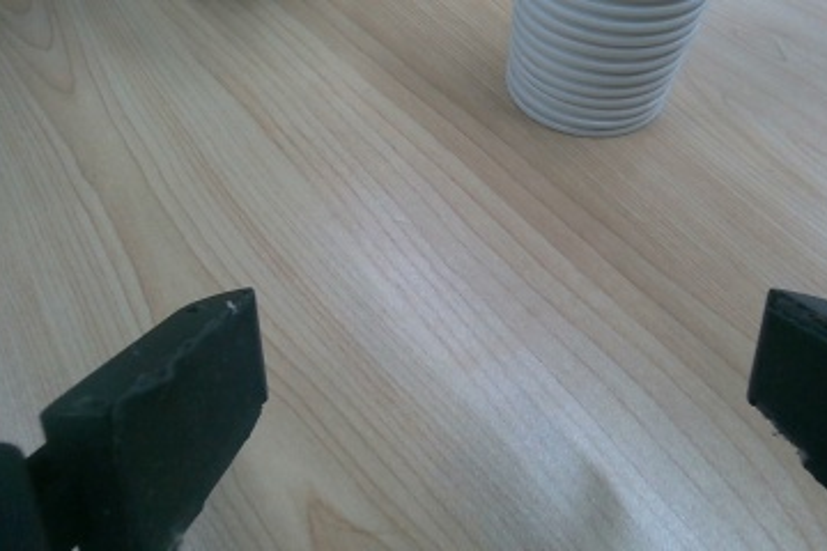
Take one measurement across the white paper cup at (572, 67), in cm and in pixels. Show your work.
Physical span ≈ 6.6 cm
Opposite edges: (508, 67), (676, 67)
Span in the image = 676 - 508 = 168 px
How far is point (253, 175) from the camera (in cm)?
19.3
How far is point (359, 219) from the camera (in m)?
0.18
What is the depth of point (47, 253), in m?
0.17
